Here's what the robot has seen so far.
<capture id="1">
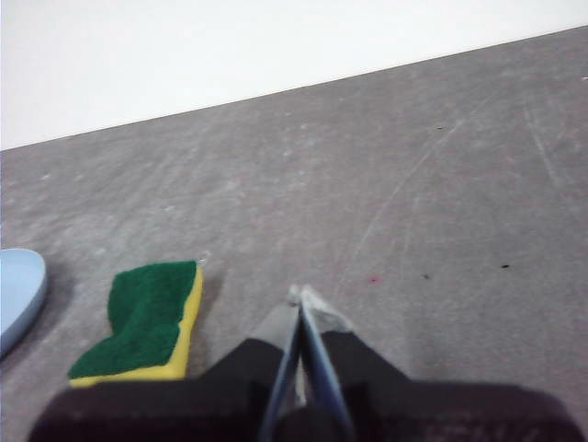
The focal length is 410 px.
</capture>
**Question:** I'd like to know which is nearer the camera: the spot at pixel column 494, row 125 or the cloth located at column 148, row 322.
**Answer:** Of the two, the spot at pixel column 494, row 125 and the cloth located at column 148, row 322, the one nearest the camera is the cloth located at column 148, row 322.

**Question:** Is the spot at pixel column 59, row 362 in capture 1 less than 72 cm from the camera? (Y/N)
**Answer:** Y.

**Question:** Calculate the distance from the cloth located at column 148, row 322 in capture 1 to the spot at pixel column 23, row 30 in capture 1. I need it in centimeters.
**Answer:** From the cloth located at column 148, row 322 in capture 1 to the spot at pixel column 23, row 30 in capture 1 it is 73.0 cm.

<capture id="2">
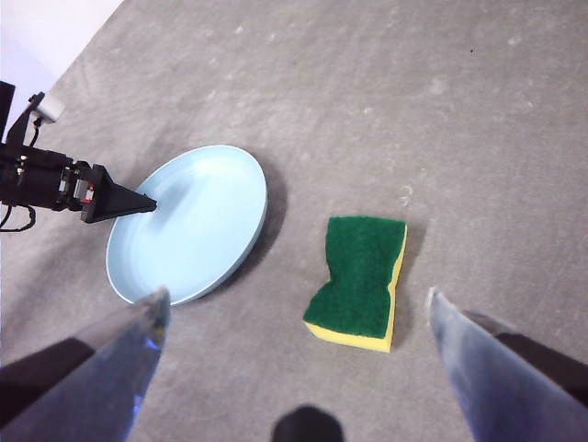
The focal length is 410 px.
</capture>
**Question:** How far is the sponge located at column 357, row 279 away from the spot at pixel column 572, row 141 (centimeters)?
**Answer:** The real-world distance between the sponge located at column 357, row 279 and the spot at pixel column 572, row 141 is approximately 21.6 cm.

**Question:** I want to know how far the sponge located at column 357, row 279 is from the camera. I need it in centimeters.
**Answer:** The sponge located at column 357, row 279 lies at roughly 32.2 cm from the camera.

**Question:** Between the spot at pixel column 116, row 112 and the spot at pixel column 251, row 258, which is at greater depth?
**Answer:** In this photo, of the spot at pixel column 116, row 112 and the spot at pixel column 251, row 258, the more distant one is the spot at pixel column 116, row 112.

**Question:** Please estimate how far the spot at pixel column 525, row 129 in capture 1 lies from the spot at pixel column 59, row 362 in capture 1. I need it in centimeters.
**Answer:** Taking depth into account, the spot at pixel column 525, row 129 in capture 1 and the spot at pixel column 59, row 362 in capture 1 are 48.4 cm apart.

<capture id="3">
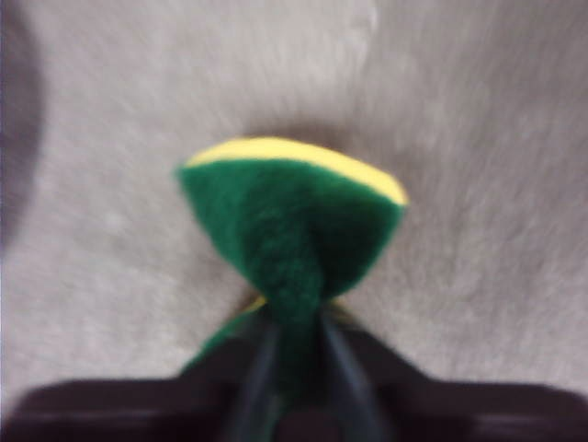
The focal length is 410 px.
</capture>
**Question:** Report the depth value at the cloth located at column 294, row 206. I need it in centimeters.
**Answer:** From the lens, the cloth located at column 294, row 206 is about 12.5 cm away.

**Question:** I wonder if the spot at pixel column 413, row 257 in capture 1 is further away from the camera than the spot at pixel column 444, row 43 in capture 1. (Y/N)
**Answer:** N.

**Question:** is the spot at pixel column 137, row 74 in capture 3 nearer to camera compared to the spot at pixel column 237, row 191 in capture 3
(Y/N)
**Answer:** N.

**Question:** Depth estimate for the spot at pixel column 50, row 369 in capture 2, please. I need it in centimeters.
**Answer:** Relative to the camera, the spot at pixel column 50, row 369 in capture 2 sits at a depth of 6.7 cm.

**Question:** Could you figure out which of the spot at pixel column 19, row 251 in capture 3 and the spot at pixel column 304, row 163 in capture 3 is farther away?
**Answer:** Between the spot at pixel column 19, row 251 in capture 3 and the spot at pixel column 304, row 163 in capture 3, the more distant from the lens is the spot at pixel column 19, row 251 in capture 3.

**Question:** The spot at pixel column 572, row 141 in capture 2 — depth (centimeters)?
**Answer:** The spot at pixel column 572, row 141 in capture 2 sits 34.9 cm from the camera.

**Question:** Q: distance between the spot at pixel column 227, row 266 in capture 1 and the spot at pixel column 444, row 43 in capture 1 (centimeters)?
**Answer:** From the spot at pixel column 227, row 266 in capture 1 to the spot at pixel column 444, row 43 in capture 1 it is 58.0 cm.

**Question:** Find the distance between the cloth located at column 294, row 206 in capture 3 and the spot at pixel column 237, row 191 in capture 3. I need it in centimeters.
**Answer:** Going straight from the cloth located at column 294, row 206 in capture 3 to the spot at pixel column 237, row 191 in capture 3 covers 1.8 cm.

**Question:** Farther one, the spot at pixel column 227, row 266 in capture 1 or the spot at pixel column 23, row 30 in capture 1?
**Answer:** Ranking the spot at pixel column 227, row 266 in capture 1 and the spot at pixel column 23, row 30 in capture 1 by depth, the farther comes out as the spot at pixel column 23, row 30 in capture 1.

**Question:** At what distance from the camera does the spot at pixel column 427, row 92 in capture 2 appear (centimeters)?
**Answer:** The camera sees the spot at pixel column 427, row 92 in capture 2 at a depth of 44.1 cm.

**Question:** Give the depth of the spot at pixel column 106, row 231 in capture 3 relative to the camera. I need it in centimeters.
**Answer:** Along the camera's viewing axis, the spot at pixel column 106, row 231 in capture 3 is 16.2 cm out.

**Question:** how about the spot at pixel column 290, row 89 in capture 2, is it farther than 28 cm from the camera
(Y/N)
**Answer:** Y.

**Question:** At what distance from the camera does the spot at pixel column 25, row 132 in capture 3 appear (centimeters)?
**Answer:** Along the camera's viewing axis, the spot at pixel column 25, row 132 in capture 3 is 16.4 cm out.

